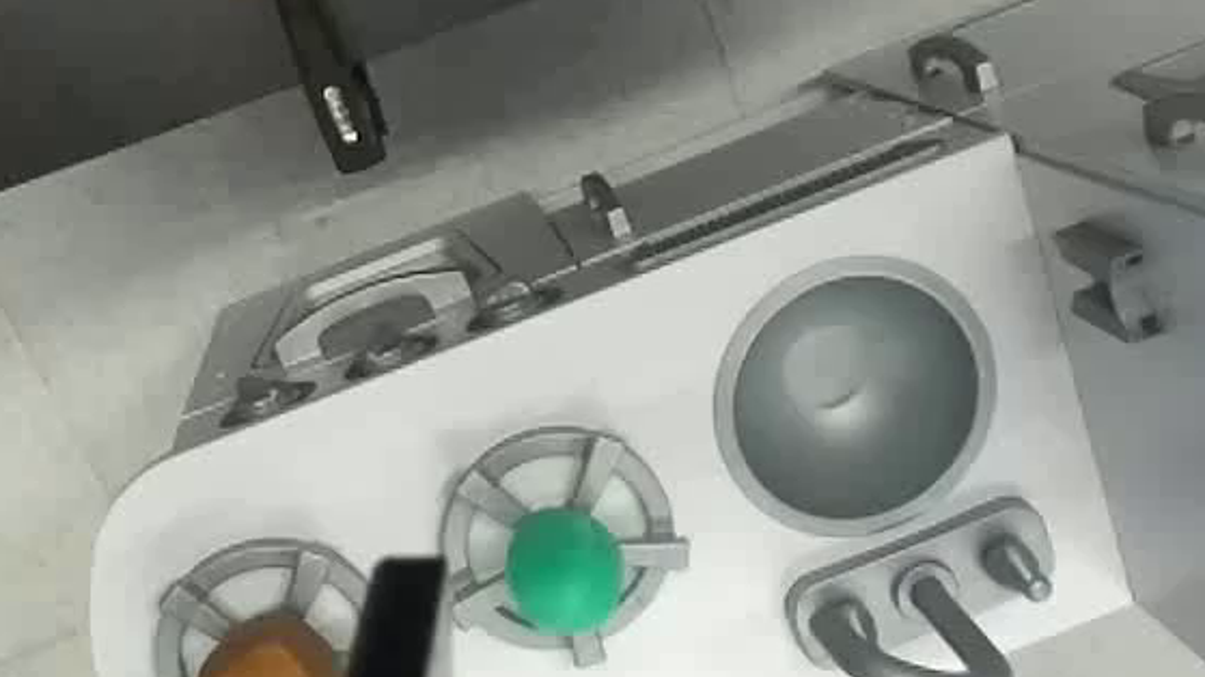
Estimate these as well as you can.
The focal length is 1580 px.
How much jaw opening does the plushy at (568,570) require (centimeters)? 6.7
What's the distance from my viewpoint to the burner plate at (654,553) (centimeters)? 89.5
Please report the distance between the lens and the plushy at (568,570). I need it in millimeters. 857
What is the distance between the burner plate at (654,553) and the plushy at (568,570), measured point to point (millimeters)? 61
